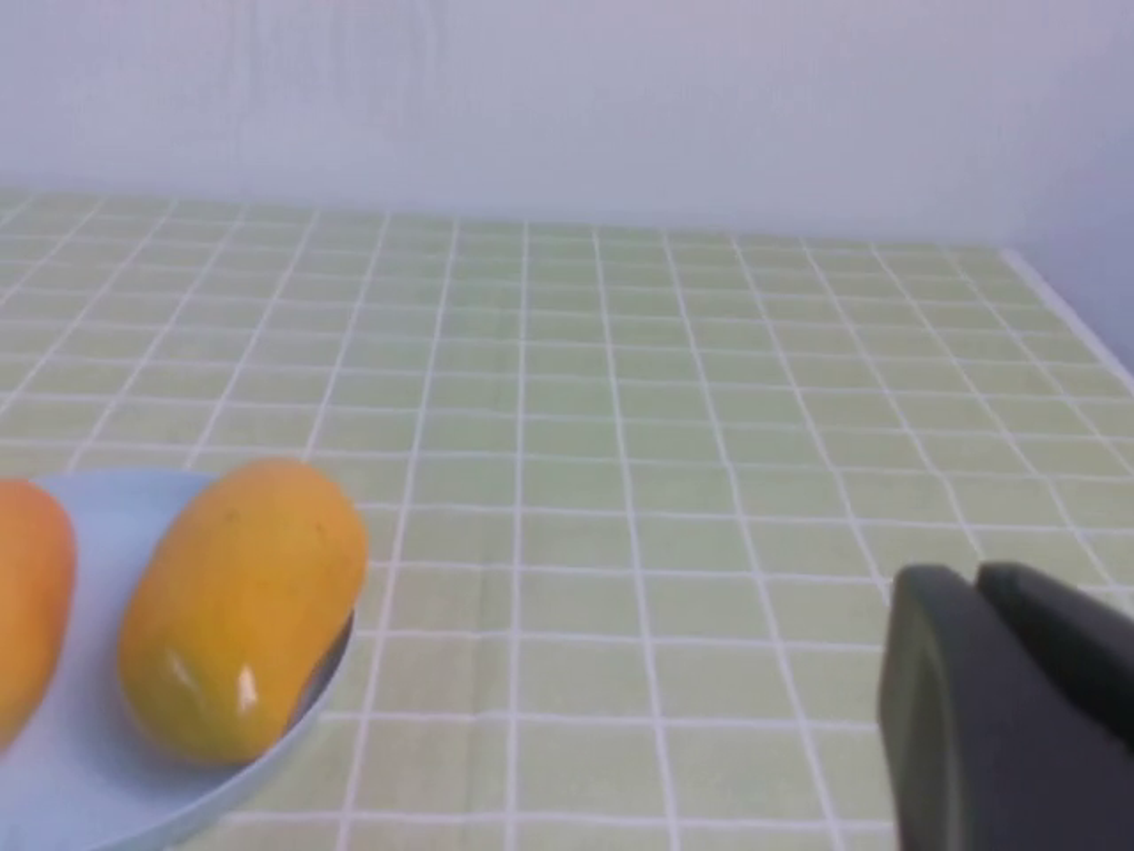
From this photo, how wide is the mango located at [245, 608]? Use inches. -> 2.6 inches.
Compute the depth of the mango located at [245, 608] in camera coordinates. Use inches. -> 12.8 inches.
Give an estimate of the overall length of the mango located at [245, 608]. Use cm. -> 10.5 centimeters.
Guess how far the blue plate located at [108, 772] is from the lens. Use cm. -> 32.9 centimeters.
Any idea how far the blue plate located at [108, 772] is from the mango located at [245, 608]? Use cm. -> 6.6 centimeters.
